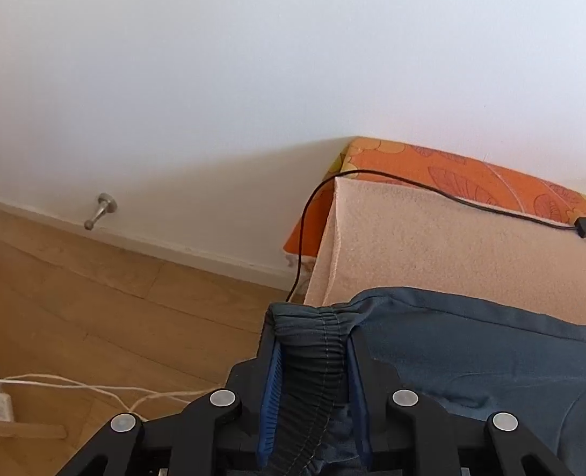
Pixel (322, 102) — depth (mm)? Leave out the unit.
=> 328
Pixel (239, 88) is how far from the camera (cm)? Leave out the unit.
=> 33.9
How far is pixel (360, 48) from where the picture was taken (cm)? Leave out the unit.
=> 27.5
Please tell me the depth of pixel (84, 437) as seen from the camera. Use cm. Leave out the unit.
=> 38.9
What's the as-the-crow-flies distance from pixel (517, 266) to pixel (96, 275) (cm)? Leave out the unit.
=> 69.3
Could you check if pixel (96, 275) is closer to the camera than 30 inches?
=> yes
